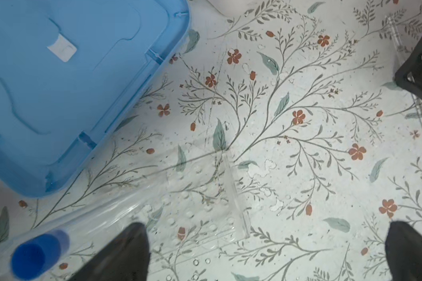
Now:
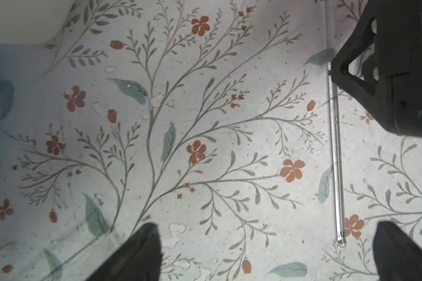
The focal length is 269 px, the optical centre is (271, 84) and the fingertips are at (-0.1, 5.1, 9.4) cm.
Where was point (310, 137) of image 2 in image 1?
[374, 134]
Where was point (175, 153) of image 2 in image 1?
[284, 113]
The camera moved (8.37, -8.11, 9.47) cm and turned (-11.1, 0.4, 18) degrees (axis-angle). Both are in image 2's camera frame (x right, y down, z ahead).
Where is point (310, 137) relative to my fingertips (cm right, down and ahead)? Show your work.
In image 1: (374, 134)
Lens distortion: small
Corrected for the turn = (374, 134) rotated by (11.1, -0.4, -18) degrees = (374, 49)
Shift in y = 49 - 137 = -88 px
Pixels from centre = 49 - 84 = -35 px
Depth = (focal length × move down - pixels from centre × move ahead) / shift = (269 × (-8.11) - (-35) × 9.47) / (-88) = (-2181.59 - (-331.45)) / (-88) = -1850.14 / (-88) = 21.0 cm
Right of the camera ≈ 3.1 cm
Down from the camera ≈ 3.9 cm
Offset = (right, down, depth) - fingertips = (3.1, 3.9, 21.0) - (-0.1, 5.1, 9.4) = (3.2, -1.2, 11.6) cm
Would the fingertips close on that exact spot? no
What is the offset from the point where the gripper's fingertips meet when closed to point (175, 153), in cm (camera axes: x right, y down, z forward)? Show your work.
In image 1: (284, 113)
Lens distortion: small
Corrected for the turn = (284, 113) rotated by (11.1, -0.4, -18) degrees = (282, 56)
Shift in x = 282 - 175 = 107 px
Pixels from centre = 282 - 271 = 11 px
Depth = (focal length × move right - pixels from centre × move ahead) / shift = (269 × 8.37 - 11 × 9.47) / 107 = (2251.53 - 104.17) / 107 = 2147.36 / 107 = 20.1 cm
Right of the camera ≈ -7.1 cm
Down from the camera ≈ 4.8 cm
Offset = (right, down, depth) - fingertips = (-7.1, 4.8, 20.1) - (-0.1, 5.1, 9.4) = (-7.0, -0.3, 10.7) cm
Would the fingertips close on that exact spot? no
